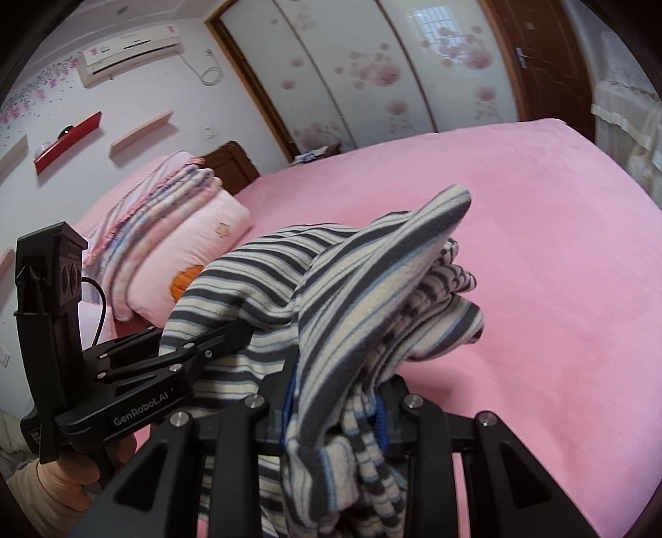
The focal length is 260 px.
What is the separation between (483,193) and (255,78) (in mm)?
2321

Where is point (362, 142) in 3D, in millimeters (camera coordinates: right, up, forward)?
(256, 1220, 1907)

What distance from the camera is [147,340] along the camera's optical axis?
133 mm

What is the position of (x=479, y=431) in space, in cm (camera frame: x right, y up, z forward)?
(4.7, -4.7, 6.1)

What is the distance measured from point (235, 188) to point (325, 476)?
1.878 m

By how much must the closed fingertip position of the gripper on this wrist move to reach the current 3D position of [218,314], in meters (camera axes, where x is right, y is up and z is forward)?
(-0.075, 0.017, 0.022)

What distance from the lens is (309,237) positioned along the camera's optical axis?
18.6 cm

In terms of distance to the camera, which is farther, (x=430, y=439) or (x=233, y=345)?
(x=233, y=345)

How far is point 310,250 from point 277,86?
2.388m

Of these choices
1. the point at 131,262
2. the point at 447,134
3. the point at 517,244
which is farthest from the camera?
the point at 447,134

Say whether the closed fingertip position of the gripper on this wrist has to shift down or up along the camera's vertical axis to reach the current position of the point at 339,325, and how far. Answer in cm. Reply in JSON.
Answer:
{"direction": "up", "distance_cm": 2.2}

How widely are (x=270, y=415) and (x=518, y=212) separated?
591mm

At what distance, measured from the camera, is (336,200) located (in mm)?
883

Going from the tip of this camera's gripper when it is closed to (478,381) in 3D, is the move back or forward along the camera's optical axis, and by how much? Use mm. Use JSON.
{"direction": "forward", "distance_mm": 131}

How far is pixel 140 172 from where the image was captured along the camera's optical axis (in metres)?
0.691

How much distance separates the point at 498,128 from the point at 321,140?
1630 millimetres

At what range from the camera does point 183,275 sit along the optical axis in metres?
0.780

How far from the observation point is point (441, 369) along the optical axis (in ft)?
0.974

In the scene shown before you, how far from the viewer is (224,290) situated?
15.6 cm

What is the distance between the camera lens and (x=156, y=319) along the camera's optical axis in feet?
2.345

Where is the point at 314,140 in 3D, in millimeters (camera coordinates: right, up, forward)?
(-169, 1346, 2081)

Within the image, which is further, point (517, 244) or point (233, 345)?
point (517, 244)

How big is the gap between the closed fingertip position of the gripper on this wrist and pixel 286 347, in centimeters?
3.1

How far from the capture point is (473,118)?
134.7cm

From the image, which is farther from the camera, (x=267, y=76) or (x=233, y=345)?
(x=267, y=76)

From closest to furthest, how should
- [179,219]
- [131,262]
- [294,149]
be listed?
[131,262] < [179,219] < [294,149]

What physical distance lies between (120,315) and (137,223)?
32.3cm
